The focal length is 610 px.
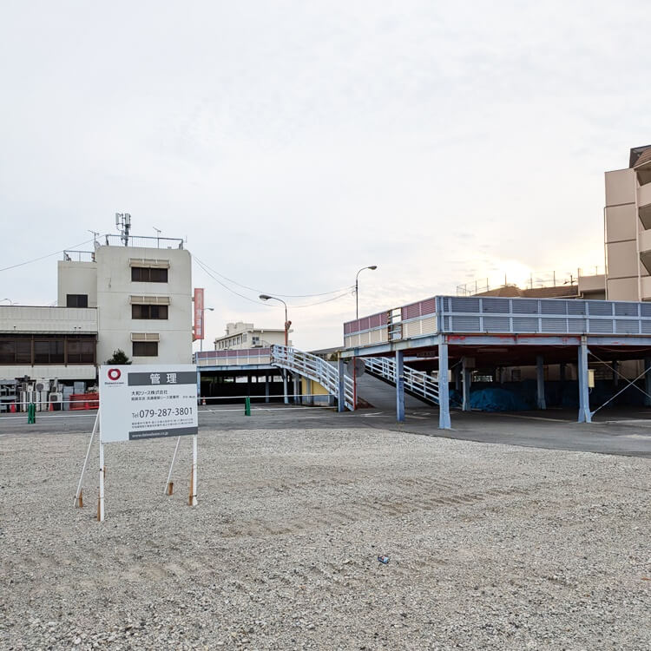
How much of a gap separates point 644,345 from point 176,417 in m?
22.2

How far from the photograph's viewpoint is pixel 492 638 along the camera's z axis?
14.5 ft

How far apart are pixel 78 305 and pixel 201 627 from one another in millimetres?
50570

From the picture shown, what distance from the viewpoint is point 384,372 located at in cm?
3828

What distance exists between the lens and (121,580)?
575 cm

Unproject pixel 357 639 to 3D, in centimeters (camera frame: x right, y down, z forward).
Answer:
(23, 229, 443)

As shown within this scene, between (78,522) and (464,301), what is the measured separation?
55.8 ft

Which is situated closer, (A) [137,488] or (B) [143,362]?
(A) [137,488]

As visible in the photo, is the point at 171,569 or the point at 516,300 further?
the point at 516,300

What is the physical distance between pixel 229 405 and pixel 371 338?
1882 cm

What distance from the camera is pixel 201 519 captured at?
320 inches

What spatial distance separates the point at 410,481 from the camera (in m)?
10.7

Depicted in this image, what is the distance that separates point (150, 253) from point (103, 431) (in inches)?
1755

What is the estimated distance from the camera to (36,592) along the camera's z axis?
545 centimetres

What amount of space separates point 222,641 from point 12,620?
70.4 inches

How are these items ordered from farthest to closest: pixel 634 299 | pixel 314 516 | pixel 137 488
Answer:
pixel 634 299, pixel 137 488, pixel 314 516

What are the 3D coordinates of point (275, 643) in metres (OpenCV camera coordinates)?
(-0.36, 2.30, 4.38)

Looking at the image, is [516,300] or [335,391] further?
[335,391]

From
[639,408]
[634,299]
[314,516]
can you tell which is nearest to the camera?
[314,516]

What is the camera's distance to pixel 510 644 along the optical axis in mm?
4309

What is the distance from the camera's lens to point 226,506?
8.91 m

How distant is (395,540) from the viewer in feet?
22.8

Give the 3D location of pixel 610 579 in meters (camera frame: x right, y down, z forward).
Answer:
(2.63, 2.34, 5.59)
